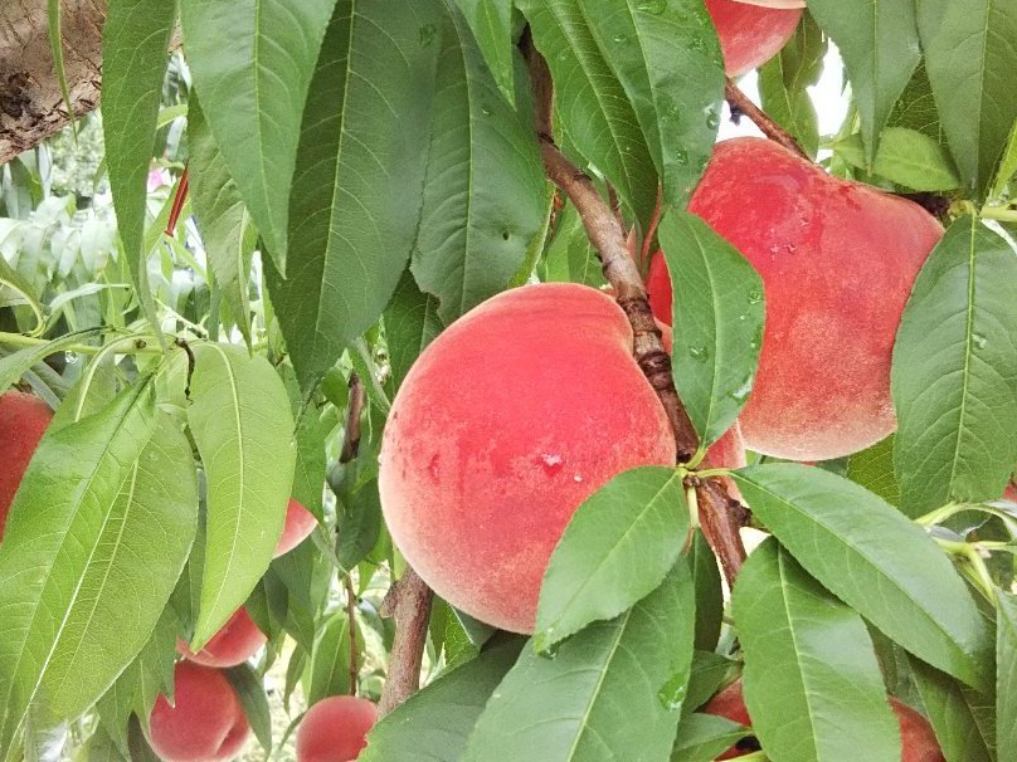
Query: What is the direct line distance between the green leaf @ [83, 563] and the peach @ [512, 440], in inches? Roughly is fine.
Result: I get 5 in.
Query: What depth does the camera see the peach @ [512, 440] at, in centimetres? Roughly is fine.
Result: Depth: 40 cm.
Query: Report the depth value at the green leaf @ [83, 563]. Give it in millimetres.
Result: I'd estimate 426 mm.
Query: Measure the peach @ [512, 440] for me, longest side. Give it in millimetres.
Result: I'd guess 83 mm.
